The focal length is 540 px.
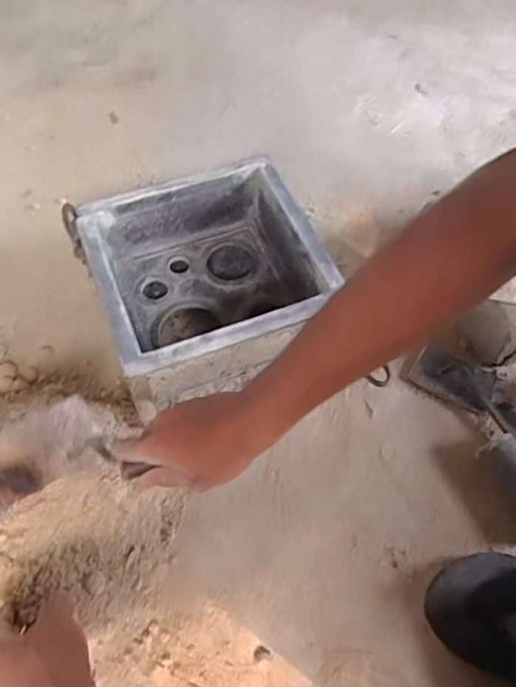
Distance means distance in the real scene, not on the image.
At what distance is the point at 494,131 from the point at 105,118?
62.9 cm

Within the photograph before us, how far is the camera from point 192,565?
0.546 meters

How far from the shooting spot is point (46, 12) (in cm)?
98.2

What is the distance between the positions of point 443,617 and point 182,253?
1.627 feet

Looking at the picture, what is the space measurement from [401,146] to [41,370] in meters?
0.618

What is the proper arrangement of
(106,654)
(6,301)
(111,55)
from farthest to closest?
(111,55)
(6,301)
(106,654)

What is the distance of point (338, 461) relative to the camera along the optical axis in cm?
60.2

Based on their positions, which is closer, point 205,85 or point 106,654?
point 106,654

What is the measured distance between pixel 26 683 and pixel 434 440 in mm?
452

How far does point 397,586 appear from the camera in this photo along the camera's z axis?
0.539 m

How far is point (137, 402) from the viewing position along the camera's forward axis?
604 millimetres

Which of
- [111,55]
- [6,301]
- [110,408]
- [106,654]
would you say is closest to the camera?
[106,654]

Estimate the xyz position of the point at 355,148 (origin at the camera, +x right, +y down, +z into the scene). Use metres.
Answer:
(0.148, -0.297, 0.824)

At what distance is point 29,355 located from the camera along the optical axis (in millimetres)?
653

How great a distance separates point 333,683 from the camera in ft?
1.639

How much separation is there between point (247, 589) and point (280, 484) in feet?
0.356

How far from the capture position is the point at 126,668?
499 millimetres

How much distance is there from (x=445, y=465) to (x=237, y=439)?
0.292 metres

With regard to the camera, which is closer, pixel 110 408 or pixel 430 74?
pixel 110 408

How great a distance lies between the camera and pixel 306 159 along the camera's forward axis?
2.648ft

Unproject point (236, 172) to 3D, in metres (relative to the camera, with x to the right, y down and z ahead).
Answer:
(-0.026, -0.204, 0.644)

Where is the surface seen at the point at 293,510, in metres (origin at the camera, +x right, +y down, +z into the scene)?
(0.037, 0.177, 0.571)
